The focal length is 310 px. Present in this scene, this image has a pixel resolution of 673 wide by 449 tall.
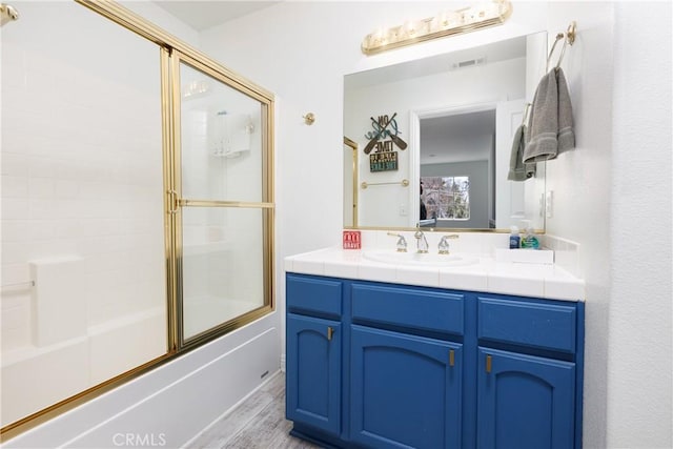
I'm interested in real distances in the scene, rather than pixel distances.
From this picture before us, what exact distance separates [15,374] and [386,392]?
1849 millimetres

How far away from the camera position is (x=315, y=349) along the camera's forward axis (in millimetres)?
1451

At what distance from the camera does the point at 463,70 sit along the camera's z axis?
1697 mm

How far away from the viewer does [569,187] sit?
1.16 m

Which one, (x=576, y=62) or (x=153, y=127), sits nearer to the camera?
(x=576, y=62)

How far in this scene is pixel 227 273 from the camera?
2.18 metres

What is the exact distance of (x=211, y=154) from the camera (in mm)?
2049

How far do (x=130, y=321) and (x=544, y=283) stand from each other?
7.77 feet

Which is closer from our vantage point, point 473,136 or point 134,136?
point 473,136

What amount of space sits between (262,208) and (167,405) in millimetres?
1241

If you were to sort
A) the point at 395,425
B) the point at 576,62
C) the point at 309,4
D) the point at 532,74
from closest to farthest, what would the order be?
the point at 576,62 → the point at 395,425 → the point at 532,74 → the point at 309,4

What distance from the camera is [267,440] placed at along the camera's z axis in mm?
1526

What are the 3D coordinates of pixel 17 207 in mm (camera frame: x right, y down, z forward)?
(-1716, -90, 1651)

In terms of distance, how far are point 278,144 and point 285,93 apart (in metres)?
0.37

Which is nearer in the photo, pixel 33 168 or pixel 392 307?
pixel 392 307

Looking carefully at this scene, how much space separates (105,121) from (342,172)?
1.60 meters

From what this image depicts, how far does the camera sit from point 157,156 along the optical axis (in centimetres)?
225

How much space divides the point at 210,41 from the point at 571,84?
2.51 metres

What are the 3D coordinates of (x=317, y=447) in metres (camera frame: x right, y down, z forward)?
(-0.09, 1.08, 1.48)

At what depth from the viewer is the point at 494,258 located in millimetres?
1527

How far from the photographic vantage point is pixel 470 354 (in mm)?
1141

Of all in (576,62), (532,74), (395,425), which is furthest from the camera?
(532,74)

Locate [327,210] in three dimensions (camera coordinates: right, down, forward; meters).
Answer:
(-0.06, -0.09, 2.06)
